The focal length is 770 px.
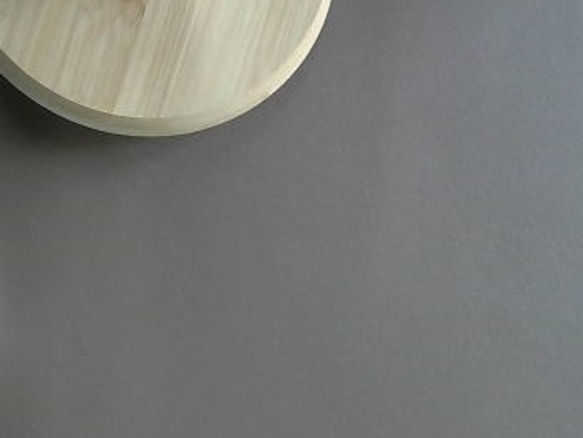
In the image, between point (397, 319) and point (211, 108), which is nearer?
point (211, 108)

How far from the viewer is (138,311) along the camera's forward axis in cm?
31.9

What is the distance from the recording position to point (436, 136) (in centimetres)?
33.2

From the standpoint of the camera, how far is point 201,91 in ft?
0.954

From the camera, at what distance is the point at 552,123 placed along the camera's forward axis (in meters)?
0.339

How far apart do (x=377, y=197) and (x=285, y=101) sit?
5.6 cm

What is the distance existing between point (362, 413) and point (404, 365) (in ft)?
0.090

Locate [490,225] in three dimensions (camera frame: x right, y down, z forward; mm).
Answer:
(84, 3, 339)

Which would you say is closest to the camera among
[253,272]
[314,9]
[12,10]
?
[12,10]

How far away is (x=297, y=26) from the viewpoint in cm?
30.0

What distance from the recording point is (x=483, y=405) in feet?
1.132

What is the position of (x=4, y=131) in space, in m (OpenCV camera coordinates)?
(-0.117, -0.035, 0.305)

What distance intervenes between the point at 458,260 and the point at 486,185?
3.4cm

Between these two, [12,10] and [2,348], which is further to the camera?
[2,348]

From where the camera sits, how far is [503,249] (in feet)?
1.117

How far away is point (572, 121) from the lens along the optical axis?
340 mm

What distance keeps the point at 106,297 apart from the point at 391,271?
4.73 inches

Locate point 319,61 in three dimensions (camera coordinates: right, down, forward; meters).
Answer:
(0.011, -0.066, 0.324)

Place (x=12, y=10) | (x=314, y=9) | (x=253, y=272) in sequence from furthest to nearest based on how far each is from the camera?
(x=253, y=272) → (x=314, y=9) → (x=12, y=10)

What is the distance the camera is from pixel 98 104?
0.923 ft

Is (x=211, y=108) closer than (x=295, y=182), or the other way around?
(x=211, y=108)

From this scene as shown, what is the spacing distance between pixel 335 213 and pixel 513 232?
77 millimetres

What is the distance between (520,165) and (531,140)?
0.012 meters
